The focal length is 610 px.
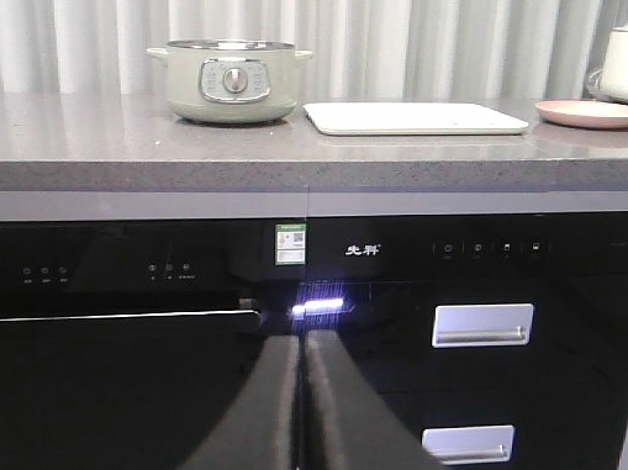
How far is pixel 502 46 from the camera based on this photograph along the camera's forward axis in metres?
1.470

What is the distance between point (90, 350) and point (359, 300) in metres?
0.414

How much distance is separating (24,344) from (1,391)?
9.0 cm

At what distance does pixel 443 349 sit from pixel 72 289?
566mm

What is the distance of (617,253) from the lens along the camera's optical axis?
99.7cm

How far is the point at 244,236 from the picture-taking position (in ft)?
2.968

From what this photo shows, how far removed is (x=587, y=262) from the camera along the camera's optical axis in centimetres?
99.7

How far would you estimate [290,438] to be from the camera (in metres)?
0.088

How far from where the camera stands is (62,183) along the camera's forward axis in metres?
0.835

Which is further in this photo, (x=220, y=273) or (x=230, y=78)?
(x=230, y=78)

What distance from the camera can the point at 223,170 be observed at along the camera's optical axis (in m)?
0.858

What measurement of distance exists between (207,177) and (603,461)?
0.896 metres

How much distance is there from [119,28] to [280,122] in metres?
0.532

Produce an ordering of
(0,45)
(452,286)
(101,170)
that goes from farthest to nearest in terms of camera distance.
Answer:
(0,45), (452,286), (101,170)

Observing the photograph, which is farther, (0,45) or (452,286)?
(0,45)

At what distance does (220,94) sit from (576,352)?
74.5 centimetres

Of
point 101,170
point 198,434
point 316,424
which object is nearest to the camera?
point 316,424

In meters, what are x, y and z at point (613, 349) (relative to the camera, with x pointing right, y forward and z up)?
(0.509, 1.065, -0.195)

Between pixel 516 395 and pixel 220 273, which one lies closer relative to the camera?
pixel 220 273

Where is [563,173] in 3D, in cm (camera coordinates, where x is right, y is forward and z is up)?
(36.9, 92.0, 9.2)

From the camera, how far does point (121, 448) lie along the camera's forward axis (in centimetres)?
99.8

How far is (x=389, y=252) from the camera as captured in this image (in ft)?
2.898

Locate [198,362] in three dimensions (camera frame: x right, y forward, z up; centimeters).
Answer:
(-18.2, 96.0, -20.0)
